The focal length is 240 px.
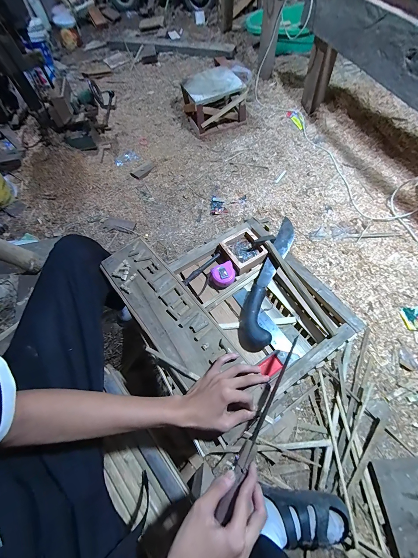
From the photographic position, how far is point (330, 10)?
3.846 feet

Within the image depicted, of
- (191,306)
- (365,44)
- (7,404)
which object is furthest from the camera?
(365,44)

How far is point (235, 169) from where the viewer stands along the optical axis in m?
1.348

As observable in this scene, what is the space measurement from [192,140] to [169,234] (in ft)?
2.631

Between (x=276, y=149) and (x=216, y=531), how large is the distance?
1.613 metres

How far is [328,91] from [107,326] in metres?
1.939

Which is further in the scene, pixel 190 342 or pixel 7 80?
pixel 7 80

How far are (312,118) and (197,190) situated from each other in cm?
94.0

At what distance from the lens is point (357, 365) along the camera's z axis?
83.6 centimetres

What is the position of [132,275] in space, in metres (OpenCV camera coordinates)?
(-0.189, -0.010, 0.583)

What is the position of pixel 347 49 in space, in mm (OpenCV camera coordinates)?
(658, -1083, 1118)

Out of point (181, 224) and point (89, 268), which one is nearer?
point (89, 268)

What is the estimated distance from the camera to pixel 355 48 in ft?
3.538

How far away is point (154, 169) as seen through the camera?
1.406m

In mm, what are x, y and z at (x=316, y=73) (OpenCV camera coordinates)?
(625, -1189, 1372)

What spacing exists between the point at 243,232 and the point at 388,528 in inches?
34.22

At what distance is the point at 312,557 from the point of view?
0.634 meters

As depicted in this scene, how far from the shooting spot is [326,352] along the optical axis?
1.597 ft

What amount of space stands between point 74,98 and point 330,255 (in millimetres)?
1597

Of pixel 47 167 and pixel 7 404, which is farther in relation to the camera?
pixel 47 167

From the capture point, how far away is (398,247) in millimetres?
1020

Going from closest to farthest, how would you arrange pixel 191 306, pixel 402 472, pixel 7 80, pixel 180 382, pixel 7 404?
pixel 7 404 → pixel 180 382 → pixel 191 306 → pixel 402 472 → pixel 7 80

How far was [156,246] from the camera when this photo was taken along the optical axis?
112.4 cm
